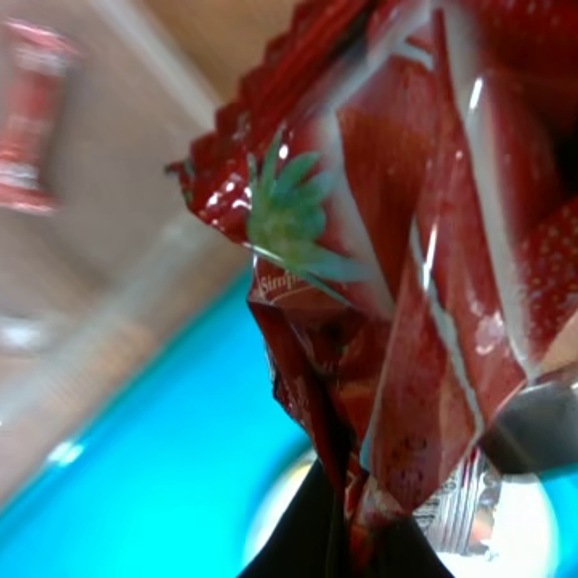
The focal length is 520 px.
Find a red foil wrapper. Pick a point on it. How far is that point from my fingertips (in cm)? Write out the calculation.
Where the fingertips would meet: at (344, 475), depth: about 9.5 cm
Red foil wrapper: at (0, 177), depth: about 25.7 cm
Ahead = object depth - fingertip depth = 25.7 - 9.5 = 16.2 cm
Right of the fingertips: about -17.2 cm
Down from the fingertips: about -9.0 cm
Total distance = sqrt(ahead^2 + right^2 + down^2) = sqrt(16.2^2 + (-17.2)^2 + (-9.0)^2) = 25.3 cm
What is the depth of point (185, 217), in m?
0.278
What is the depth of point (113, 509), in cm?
30.1
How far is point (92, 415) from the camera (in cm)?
29.3
